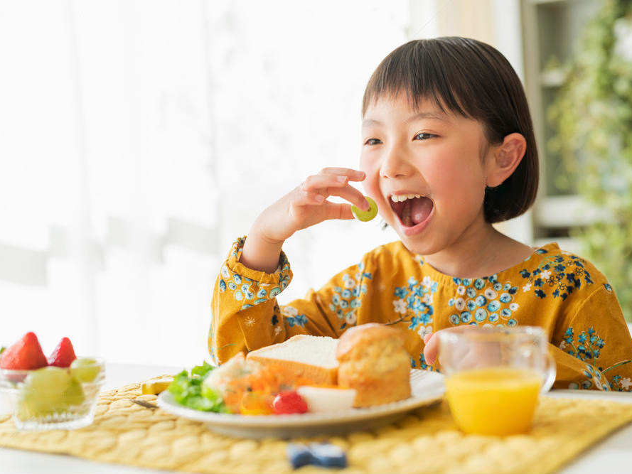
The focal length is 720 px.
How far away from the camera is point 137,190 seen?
6.40 ft

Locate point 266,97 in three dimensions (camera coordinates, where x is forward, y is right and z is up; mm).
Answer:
(2330, -158, 451)

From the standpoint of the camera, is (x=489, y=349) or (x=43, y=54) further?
(x=43, y=54)

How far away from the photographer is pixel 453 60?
1215 millimetres

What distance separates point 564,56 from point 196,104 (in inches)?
85.1

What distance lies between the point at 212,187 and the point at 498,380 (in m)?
1.56

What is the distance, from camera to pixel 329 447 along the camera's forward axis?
23.9 inches

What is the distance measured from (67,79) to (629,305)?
2.75 metres

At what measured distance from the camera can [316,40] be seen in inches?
94.0

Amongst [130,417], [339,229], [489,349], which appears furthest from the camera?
[339,229]

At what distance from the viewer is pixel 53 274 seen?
1.80 meters

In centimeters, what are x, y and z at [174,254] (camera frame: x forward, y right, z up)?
(210, -41, -5)

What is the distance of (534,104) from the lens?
3451 mm

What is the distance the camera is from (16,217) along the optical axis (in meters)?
1.71

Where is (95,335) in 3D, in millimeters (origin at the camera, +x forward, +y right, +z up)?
(1816, -550, -247)

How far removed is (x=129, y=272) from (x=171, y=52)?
63 cm

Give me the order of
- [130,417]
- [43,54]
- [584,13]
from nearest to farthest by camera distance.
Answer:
[130,417]
[43,54]
[584,13]

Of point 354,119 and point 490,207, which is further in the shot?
point 354,119

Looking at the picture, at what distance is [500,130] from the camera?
1265 mm

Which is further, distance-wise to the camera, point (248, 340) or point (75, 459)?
point (248, 340)

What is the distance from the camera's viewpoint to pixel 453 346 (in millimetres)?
661

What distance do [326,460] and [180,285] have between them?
158 cm

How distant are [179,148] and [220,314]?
1020 mm
